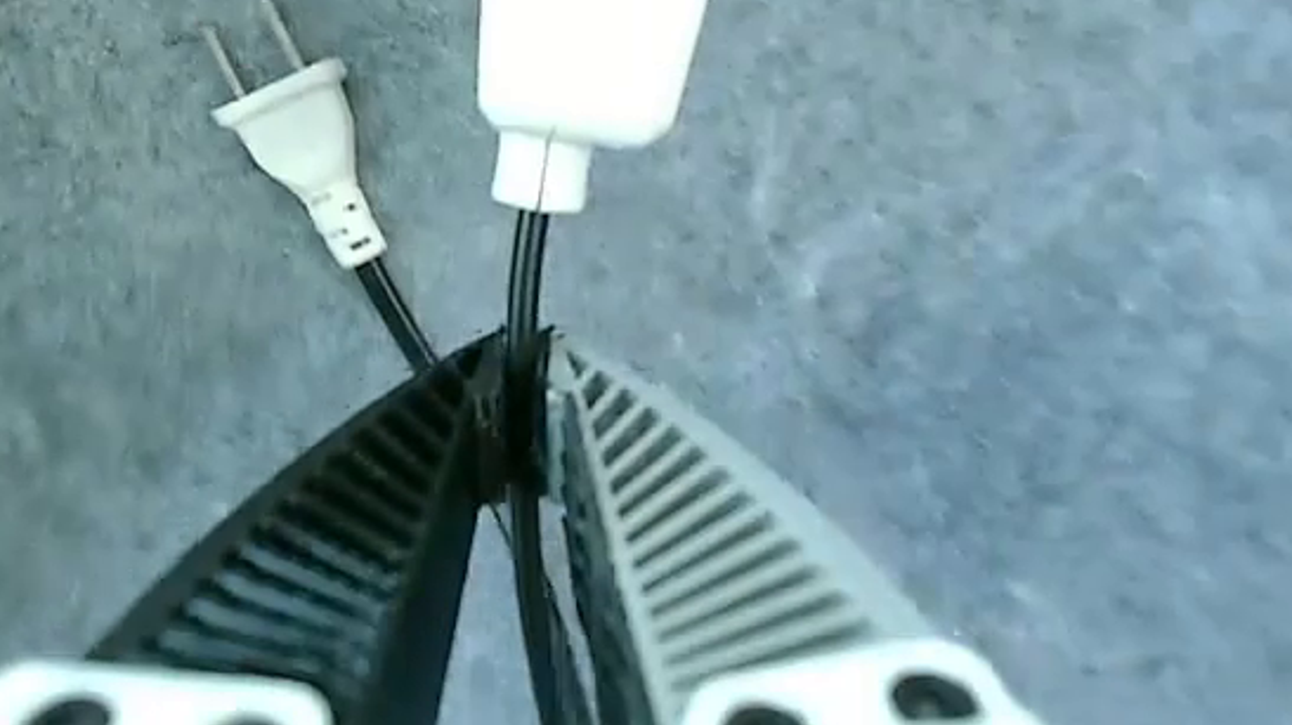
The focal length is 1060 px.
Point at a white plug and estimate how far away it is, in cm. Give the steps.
Pixel: (296, 126)
Edge pixels: (260, 169), (344, 96)
Apparent size = √((344 − 260)² + (169 − 96)²) = 111 px
Physical size ≈ 2.1 cm
Depth = focal length × physical size ÷ apparent size = 1060 × 2.1 ÷ 111 = 20.1 cm
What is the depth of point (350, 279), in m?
0.21
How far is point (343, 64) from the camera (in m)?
0.20
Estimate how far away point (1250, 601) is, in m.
0.19
